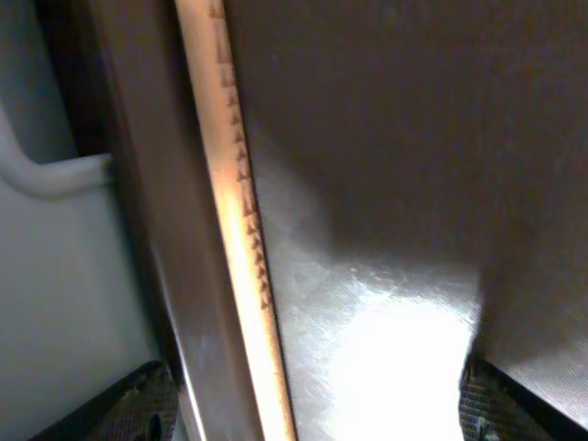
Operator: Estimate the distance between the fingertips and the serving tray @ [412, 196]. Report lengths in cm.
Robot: The serving tray @ [412, 196] lies roughly 4.8 centimeters from the fingertips.
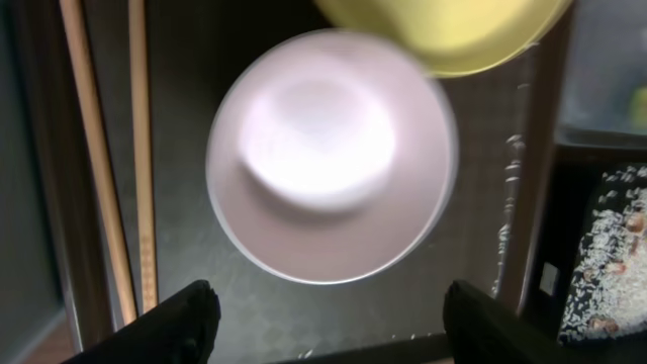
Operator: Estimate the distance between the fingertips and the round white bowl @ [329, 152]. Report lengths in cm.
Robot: The round white bowl @ [329, 152] lies roughly 11.2 centimeters from the fingertips.
